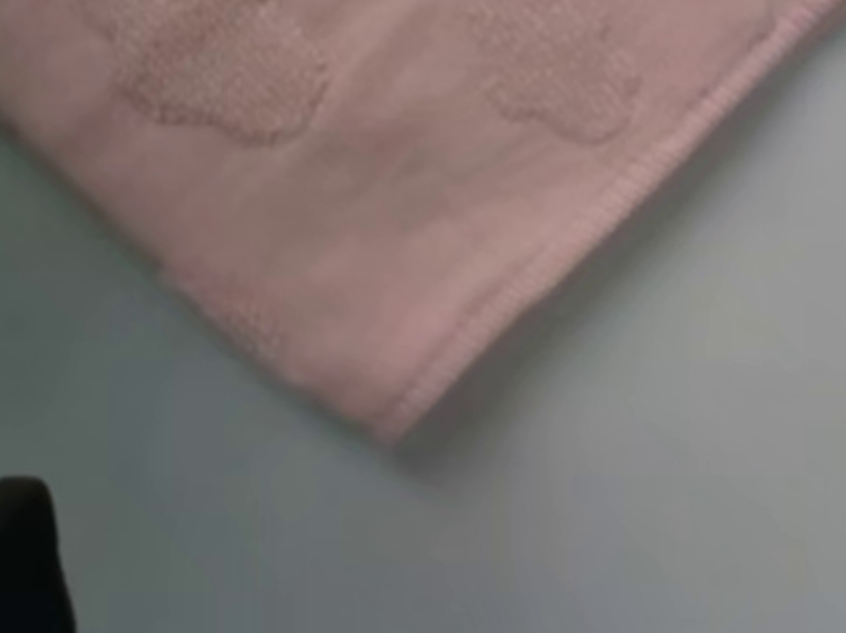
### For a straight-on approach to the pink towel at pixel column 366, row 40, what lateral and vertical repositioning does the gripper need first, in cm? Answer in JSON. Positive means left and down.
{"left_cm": 2.0, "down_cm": -3.0}

